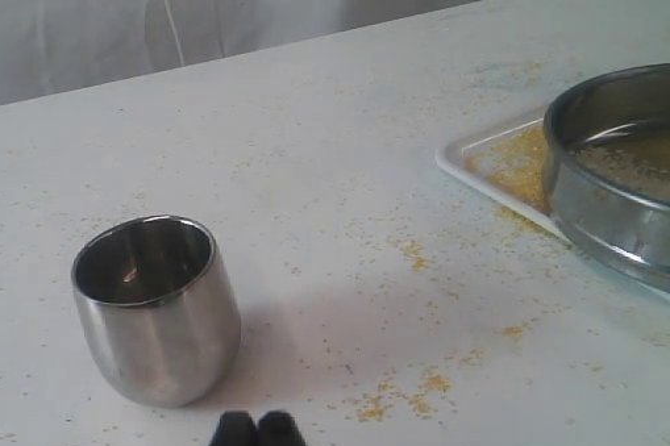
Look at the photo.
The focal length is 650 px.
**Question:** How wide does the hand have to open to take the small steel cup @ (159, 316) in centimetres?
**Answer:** 6.9

